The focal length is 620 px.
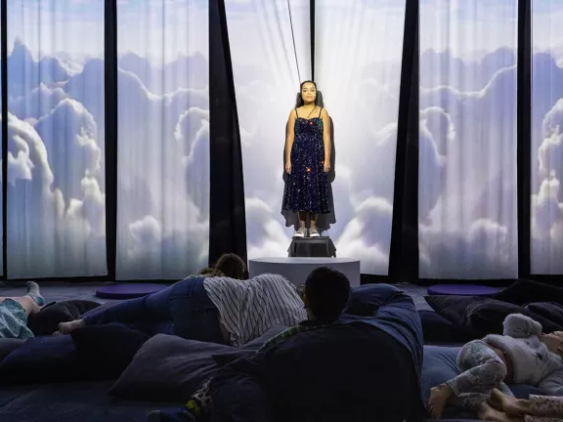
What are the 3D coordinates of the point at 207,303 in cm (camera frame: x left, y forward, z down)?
(30, 252, 37)

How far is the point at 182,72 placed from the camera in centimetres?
598

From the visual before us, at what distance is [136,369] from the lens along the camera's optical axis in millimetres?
2274

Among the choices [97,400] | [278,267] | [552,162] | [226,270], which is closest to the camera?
[97,400]

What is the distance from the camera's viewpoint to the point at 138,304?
112 inches

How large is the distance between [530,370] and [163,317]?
154 centimetres

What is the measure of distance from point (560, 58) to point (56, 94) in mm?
4652

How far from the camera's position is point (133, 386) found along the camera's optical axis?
87.5 inches

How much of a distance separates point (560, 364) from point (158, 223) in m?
4.27

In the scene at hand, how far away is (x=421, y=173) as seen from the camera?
572 centimetres

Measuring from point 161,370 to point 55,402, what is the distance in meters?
0.38

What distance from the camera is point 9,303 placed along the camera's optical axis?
10.5 ft

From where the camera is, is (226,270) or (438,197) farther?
(438,197)

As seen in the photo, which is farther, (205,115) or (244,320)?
(205,115)

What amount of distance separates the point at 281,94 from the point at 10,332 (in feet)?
12.6

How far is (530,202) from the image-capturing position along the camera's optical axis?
18.3 ft

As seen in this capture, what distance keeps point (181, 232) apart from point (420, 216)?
227 cm

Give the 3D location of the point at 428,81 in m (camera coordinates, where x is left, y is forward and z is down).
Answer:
(-1.36, 5.68, -1.20)

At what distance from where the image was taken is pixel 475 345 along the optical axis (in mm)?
2295

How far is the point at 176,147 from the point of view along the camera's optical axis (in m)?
6.00

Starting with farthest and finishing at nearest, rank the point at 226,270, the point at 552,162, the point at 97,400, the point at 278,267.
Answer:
the point at 552,162 → the point at 278,267 → the point at 226,270 → the point at 97,400

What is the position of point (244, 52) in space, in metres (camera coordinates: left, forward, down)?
(0.36, 6.07, -1.55)
